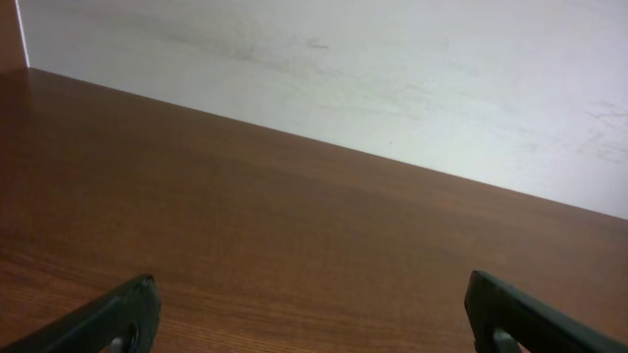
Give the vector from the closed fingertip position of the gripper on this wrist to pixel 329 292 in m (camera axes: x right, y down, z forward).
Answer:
(0.015, 0.080, 0.219)

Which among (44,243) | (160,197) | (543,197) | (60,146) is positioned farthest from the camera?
(543,197)

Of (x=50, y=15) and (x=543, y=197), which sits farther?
(x=543, y=197)

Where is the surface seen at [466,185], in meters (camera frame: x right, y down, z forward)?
(0.296, 0.016, 0.622)

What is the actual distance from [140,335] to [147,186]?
1.100 ft

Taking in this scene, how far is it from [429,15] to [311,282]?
0.454 metres

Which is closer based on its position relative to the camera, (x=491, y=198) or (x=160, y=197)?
(x=160, y=197)

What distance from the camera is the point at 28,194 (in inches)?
12.75

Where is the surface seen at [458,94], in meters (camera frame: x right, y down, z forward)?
(0.258, -0.149, 0.570)

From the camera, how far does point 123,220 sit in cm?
32.7

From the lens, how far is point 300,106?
596 mm

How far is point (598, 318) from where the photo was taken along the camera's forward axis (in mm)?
384

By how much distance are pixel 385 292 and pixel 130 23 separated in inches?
22.93

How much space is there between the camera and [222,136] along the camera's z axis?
543 mm

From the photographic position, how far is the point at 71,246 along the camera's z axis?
0.933ft

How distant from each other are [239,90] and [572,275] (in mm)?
603

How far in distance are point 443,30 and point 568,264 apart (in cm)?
41.0

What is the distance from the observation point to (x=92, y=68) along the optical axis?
576mm

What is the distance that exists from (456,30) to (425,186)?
0.265 meters

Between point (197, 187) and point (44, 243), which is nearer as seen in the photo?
point (44, 243)

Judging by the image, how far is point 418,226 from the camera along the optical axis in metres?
0.458

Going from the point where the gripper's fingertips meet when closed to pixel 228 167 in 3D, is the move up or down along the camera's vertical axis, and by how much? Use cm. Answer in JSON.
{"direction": "up", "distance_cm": 4.9}

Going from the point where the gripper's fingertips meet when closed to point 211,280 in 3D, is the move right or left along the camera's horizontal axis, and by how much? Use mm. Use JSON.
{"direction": "left", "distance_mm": 94}

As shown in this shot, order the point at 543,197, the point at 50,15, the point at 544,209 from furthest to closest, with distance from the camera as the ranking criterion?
the point at 543,197
the point at 544,209
the point at 50,15

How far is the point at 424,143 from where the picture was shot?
0.621m

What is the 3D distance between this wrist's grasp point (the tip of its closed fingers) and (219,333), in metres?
0.195

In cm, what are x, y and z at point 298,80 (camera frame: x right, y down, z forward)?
(-3.0, -17.4, 57.2)
